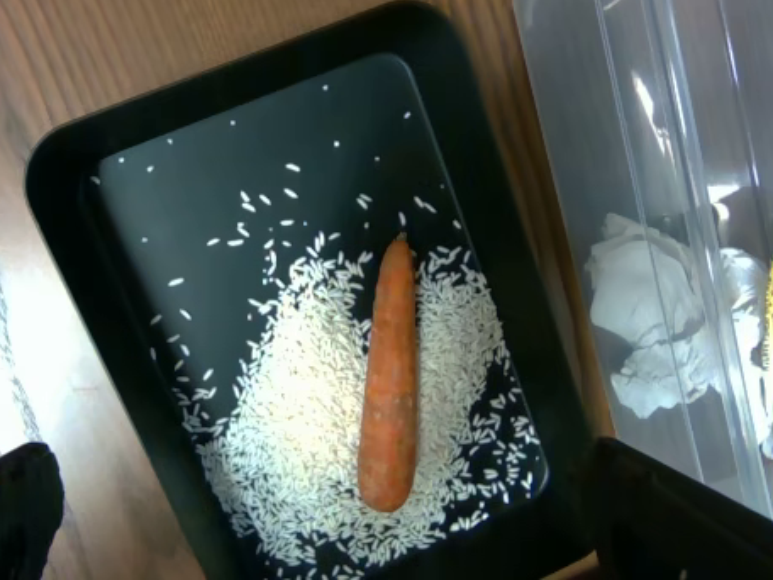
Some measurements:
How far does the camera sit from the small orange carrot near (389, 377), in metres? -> 0.26
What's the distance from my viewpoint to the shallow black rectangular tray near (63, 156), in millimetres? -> 228
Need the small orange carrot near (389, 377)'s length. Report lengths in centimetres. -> 13
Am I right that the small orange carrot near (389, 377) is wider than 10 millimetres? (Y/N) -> Y
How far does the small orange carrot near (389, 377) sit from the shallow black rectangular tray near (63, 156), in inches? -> 7
